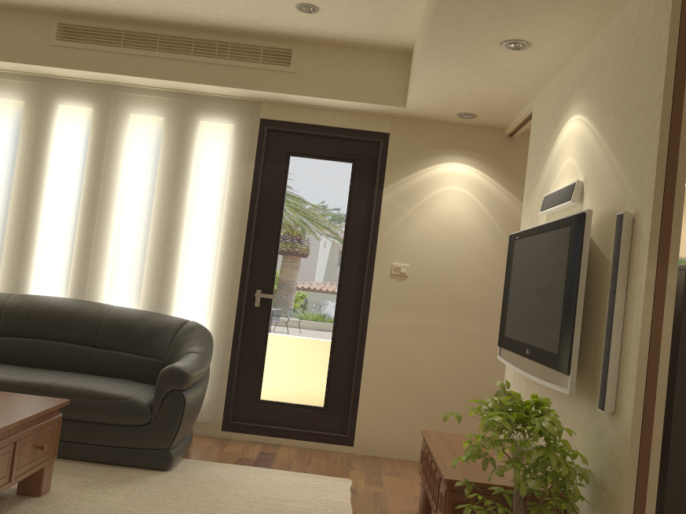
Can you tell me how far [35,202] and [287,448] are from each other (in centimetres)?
269

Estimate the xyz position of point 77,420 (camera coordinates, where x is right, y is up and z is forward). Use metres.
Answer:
(-1.62, -1.00, 4.29)

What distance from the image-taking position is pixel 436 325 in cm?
532

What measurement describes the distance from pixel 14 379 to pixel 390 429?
2.63 metres

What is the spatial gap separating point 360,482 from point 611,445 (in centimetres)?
228

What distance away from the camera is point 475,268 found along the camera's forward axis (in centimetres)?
533

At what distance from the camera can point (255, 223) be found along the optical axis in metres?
5.37

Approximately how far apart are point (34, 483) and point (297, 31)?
10.8 feet

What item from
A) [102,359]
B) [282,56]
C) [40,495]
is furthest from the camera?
[282,56]

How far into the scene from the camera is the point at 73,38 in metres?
5.35

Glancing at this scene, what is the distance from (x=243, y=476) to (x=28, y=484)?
1.27 metres

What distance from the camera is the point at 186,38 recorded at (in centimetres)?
514

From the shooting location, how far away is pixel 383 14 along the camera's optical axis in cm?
442

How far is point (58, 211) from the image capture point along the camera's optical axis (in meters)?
5.37

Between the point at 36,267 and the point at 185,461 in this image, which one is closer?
the point at 185,461

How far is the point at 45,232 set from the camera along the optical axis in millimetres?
5364

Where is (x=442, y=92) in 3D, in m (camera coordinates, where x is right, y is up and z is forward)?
(0.66, 1.09, 4.60)

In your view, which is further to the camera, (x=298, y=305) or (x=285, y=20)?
(x=298, y=305)

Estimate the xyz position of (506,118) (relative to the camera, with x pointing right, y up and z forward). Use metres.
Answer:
(1.19, 1.01, 5.06)

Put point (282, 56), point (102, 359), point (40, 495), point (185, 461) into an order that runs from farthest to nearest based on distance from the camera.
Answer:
point (282, 56)
point (102, 359)
point (185, 461)
point (40, 495)

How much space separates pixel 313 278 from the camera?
5399mm

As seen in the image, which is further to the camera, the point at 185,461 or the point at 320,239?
the point at 320,239

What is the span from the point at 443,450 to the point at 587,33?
7.10 ft
